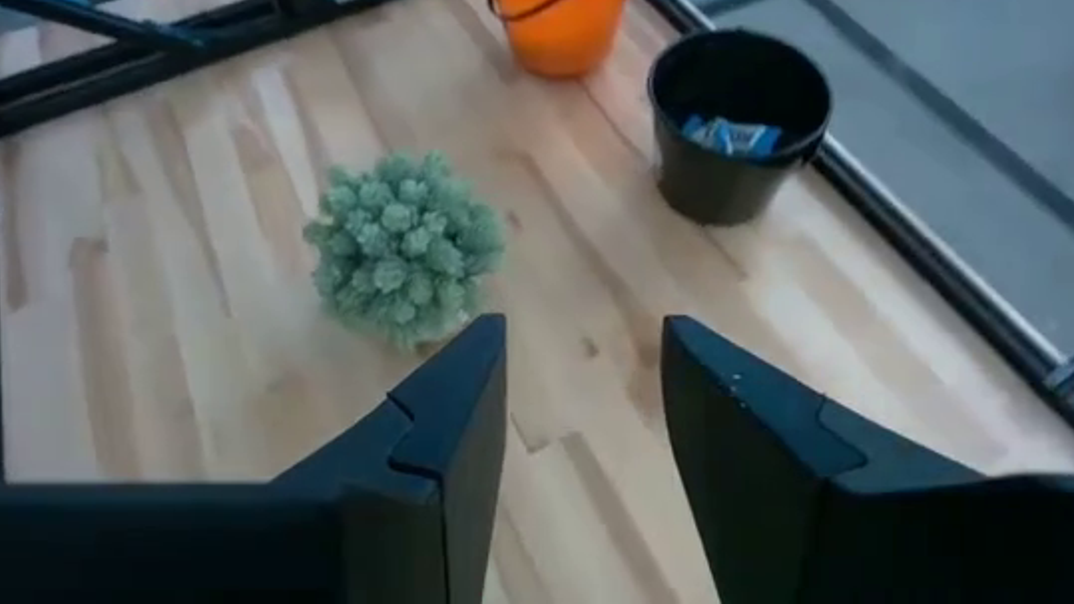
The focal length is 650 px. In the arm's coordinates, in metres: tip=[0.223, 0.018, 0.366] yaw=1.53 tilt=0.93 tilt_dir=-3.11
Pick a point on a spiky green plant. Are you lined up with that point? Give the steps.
Spiky green plant: at (403, 236)
Going straight down, the gripper lands at: (607, 580)
Offset right in the image ~ -0.126 m
Offset up in the image ~ 0.194 m
Image right, in the arm's axes = (cos(yaw), sin(yaw)) = (cos(1.53), sin(1.53)) = (0.041, 0.999)
Image up, in the arm's axes = (-sin(yaw), cos(yaw)) = (-0.999, 0.041)
Move = offset right * image right + offset up * image up = -0.126 * (0.041, 0.999) + 0.194 * (-0.999, 0.041) = (-0.199, -0.118) m
Goal = tip + move = (0.223, 0.018) + (-0.199, -0.118) = (0.024, -0.100) m
Distance to move = sqrt((-0.199)**2 + (-0.118)**2) = 0.231 m
Lined up (within 0.02 m)? 0.231 >= 0.02, so no
